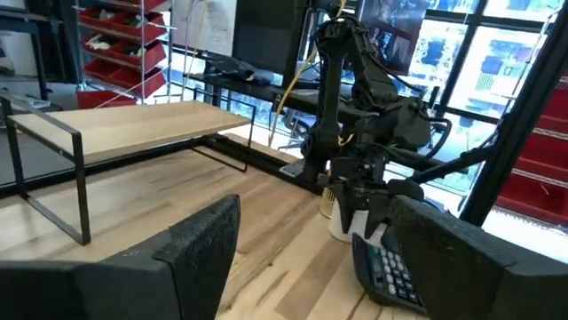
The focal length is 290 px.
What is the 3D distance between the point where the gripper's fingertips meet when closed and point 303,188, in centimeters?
64.1

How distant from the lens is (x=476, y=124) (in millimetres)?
2767

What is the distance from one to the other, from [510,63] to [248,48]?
2642 mm

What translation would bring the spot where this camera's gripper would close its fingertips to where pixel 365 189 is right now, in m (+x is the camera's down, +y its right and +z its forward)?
(0.027, 0.123, 0.377)

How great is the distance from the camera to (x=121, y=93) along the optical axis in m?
3.499

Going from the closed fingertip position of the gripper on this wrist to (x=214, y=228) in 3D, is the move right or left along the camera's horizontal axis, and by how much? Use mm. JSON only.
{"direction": "left", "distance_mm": 32}

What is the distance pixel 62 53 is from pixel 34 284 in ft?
14.967

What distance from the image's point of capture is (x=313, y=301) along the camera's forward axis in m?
0.420

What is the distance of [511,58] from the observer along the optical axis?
2.543 meters

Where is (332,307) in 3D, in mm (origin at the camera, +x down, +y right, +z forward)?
(211, 67, 418)

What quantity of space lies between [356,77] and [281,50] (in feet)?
9.362

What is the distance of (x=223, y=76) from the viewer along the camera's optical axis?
2663 mm

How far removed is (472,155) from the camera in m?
0.545

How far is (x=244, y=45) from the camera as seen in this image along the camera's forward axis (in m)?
3.417

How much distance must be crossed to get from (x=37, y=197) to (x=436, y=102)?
3177mm

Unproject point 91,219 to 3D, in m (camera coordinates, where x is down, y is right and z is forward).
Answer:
(0.098, -0.338, 0.493)

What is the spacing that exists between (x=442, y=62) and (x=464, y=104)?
18.29 inches

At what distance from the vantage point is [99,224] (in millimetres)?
485

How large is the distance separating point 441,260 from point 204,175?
0.688 metres

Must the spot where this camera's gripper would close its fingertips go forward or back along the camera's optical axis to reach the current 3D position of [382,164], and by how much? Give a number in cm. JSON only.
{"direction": "forward", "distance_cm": 37.9}

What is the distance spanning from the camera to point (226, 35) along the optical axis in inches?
135.58

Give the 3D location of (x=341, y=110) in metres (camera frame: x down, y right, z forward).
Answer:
(-0.120, 0.126, 0.664)

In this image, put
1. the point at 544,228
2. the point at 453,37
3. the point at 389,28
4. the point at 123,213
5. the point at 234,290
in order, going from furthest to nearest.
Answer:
the point at 453,37 → the point at 544,228 → the point at 389,28 → the point at 123,213 → the point at 234,290

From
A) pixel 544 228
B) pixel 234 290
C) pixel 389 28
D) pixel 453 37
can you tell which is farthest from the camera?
pixel 453 37

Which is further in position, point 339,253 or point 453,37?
point 453,37

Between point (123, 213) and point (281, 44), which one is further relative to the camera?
point (281, 44)

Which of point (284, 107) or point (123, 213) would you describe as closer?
point (123, 213)
